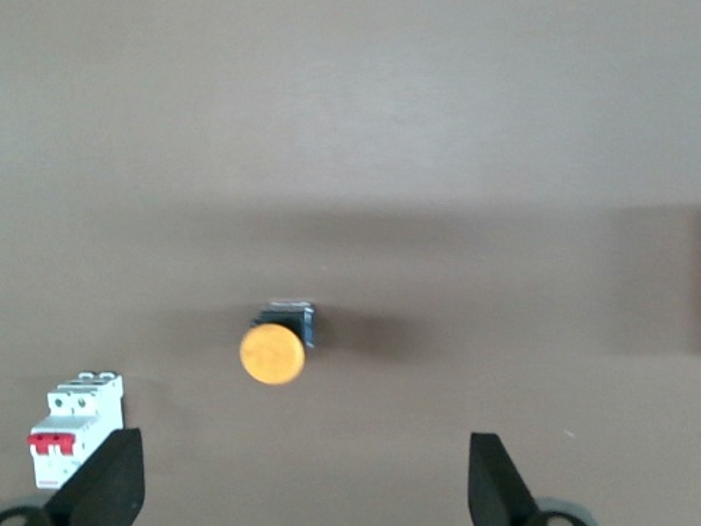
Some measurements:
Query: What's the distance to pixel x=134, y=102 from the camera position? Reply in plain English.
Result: Roughly 40.7 cm from the viewpoint.
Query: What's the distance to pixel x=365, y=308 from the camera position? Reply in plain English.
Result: Roughly 42.5 cm from the viewpoint.
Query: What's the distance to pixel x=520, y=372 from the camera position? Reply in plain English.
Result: Roughly 42.8 cm from the viewpoint.
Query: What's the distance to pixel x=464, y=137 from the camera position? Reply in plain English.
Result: Roughly 40.0 cm from the viewpoint.
